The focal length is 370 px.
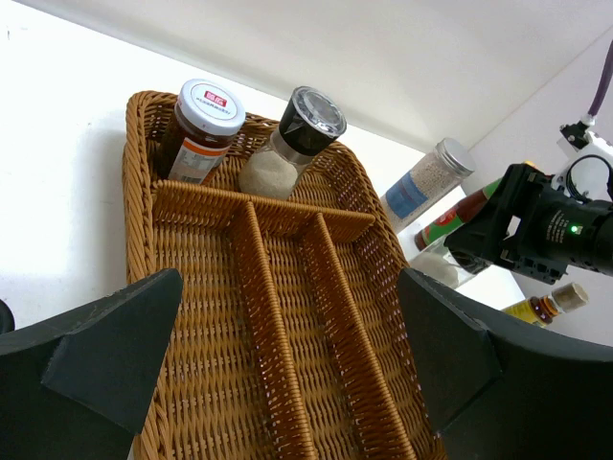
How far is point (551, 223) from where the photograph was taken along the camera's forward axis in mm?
341

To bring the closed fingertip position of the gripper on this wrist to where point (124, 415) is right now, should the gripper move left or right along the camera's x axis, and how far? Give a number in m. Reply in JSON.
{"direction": "left", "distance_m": 0.044}

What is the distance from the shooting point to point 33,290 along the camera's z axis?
270 millimetres

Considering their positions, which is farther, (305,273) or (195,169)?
(305,273)

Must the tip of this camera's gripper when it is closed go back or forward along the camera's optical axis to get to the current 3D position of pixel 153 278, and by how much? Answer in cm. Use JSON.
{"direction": "back", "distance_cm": 2.3}

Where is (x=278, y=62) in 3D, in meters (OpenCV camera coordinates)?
(-0.034, -0.277, 0.597)

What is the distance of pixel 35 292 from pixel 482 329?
300mm

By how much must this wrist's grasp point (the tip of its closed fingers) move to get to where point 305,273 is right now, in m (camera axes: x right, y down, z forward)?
(0.011, 0.025, 0.260)

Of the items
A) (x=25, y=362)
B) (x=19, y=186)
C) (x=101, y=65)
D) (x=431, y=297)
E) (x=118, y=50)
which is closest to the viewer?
(x=25, y=362)

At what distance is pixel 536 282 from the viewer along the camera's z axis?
2.374ft

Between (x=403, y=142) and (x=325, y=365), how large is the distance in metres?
0.612

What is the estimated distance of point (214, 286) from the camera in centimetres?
34.0

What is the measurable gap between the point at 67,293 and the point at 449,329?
0.929ft

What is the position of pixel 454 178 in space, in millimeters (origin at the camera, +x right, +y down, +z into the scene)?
(196, -71, 470)

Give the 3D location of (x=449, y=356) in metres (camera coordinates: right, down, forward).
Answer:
(0.040, 0.032, 0.099)

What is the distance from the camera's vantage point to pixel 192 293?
32.4cm

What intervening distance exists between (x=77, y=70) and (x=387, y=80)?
0.491 m

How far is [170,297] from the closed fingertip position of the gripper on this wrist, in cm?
4.5

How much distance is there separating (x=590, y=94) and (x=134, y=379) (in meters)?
0.883

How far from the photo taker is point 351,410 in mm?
338

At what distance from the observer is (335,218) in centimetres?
41.9

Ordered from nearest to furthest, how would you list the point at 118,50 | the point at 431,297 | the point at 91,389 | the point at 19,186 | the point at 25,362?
the point at 25,362, the point at 91,389, the point at 431,297, the point at 19,186, the point at 118,50

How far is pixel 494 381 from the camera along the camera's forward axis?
0.076 meters

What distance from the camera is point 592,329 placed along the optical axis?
65.0 centimetres

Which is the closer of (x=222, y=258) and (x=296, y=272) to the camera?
(x=222, y=258)

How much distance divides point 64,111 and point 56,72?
2.34 inches

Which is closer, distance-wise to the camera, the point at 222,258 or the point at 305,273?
the point at 222,258
